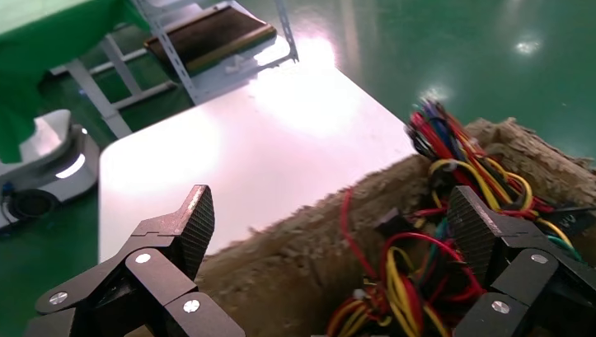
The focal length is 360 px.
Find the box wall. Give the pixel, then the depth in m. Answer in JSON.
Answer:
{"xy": [284, 264], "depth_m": 0.214}

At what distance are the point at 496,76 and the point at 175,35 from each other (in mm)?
1633

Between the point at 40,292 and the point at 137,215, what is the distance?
116.8 centimetres

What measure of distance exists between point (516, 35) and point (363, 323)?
224.7 cm

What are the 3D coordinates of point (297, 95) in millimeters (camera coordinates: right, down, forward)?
(-1, -163, 812)

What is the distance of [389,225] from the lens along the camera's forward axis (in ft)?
0.657

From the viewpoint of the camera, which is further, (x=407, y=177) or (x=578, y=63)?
(x=578, y=63)

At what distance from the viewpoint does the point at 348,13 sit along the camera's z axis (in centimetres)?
269.9

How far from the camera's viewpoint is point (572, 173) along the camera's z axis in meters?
0.191

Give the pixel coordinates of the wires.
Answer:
(404, 288)

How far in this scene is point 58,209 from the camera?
1.816 m

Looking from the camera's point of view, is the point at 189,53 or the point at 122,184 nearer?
the point at 122,184

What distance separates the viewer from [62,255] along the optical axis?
5.188ft

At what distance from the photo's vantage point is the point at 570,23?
6.179 ft

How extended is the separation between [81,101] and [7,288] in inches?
61.58

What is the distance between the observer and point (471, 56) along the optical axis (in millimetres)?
1909

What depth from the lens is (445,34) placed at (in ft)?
7.014

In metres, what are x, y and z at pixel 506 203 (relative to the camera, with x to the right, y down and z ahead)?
(0.112, 0.019, 0.189)

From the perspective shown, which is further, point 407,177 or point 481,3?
point 481,3
